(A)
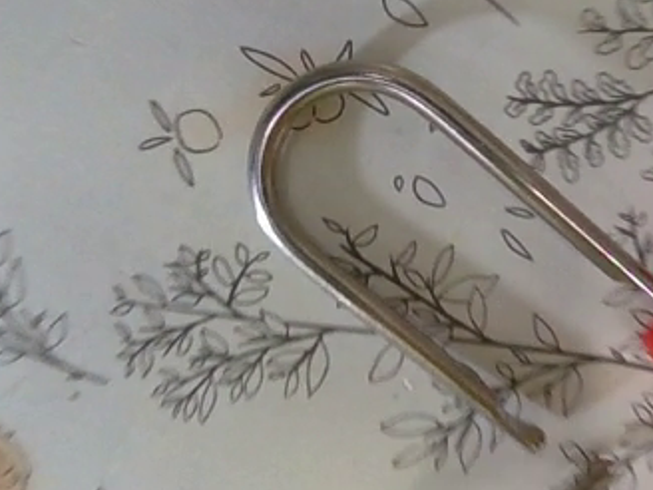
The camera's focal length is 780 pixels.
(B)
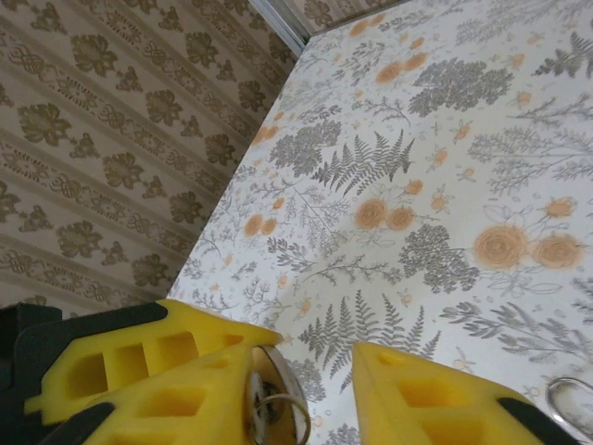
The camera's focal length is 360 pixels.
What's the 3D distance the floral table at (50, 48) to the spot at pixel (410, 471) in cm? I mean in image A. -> Around 7.3 cm, point to point.
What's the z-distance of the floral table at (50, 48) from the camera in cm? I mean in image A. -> About 10.4 cm.
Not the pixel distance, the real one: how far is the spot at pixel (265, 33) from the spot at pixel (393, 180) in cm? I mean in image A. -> Somewhere around 2.5 cm.
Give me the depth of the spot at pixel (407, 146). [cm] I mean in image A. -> It's about 10.3 cm away.
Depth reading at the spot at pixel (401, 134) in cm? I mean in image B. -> Approximately 45.0 cm.
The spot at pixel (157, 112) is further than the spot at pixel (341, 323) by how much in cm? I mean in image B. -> by 29.6 cm
